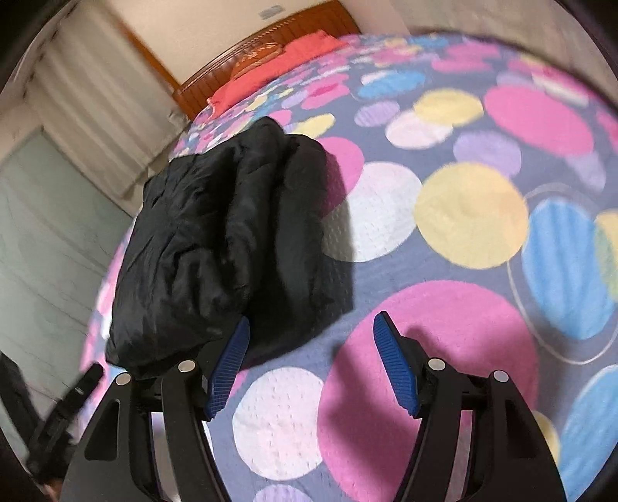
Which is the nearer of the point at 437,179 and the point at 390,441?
the point at 390,441

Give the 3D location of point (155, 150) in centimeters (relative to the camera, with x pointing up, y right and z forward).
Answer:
(96.4, -138.7, 159.7)

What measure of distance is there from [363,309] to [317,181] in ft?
0.419

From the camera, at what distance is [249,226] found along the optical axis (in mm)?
162

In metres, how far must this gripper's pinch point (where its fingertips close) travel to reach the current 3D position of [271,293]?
0.040

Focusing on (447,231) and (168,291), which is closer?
(168,291)

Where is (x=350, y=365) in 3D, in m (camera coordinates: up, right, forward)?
(-0.070, 0.025, 0.146)

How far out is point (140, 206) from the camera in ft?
6.816

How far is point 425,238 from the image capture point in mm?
171

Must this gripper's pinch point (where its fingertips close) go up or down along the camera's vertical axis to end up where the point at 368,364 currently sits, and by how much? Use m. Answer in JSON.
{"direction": "down", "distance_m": 0.031}

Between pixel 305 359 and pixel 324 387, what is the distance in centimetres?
2.6

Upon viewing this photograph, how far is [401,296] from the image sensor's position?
158mm

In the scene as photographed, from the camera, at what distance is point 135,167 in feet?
5.372

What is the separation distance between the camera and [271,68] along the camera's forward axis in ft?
3.301

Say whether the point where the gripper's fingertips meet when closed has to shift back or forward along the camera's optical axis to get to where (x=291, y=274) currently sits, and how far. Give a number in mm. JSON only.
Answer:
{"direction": "forward", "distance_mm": 29}

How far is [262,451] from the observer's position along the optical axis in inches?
4.98

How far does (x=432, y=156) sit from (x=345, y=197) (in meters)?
0.105

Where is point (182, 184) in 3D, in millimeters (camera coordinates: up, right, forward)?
(82, -143, 225)

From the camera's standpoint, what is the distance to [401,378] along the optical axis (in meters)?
0.076

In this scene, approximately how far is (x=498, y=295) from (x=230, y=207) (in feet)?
0.698

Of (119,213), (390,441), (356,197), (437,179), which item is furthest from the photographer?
(119,213)

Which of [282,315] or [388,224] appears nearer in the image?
[282,315]

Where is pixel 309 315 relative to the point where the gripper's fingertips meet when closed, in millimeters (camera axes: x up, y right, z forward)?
(-2, -3, 30)

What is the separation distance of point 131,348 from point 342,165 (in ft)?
0.964

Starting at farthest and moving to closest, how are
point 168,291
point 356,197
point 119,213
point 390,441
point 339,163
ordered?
point 119,213 → point 339,163 → point 356,197 → point 168,291 → point 390,441

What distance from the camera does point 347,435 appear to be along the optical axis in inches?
4.59

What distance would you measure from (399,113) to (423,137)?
8.0 cm
